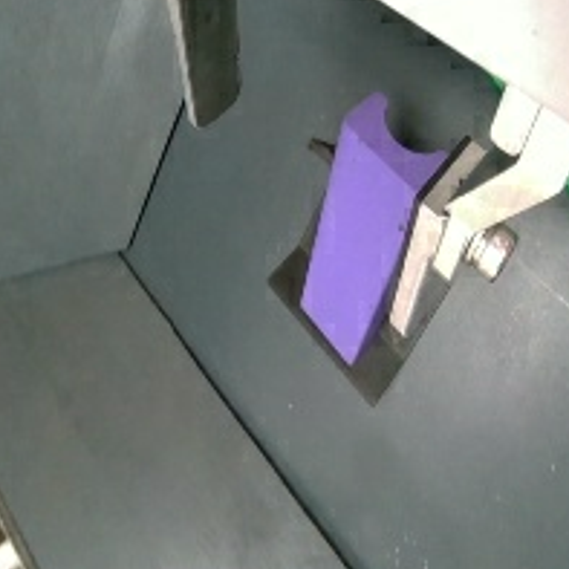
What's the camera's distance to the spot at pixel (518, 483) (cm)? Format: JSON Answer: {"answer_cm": 34.3}
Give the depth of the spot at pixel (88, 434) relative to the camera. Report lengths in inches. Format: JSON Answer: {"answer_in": 17.6}
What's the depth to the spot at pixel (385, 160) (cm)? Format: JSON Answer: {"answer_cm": 24.9}
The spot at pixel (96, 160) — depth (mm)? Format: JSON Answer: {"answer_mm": 467}
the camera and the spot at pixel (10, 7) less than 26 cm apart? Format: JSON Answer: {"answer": false}
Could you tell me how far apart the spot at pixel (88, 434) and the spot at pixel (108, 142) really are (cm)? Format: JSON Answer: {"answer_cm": 22.4}
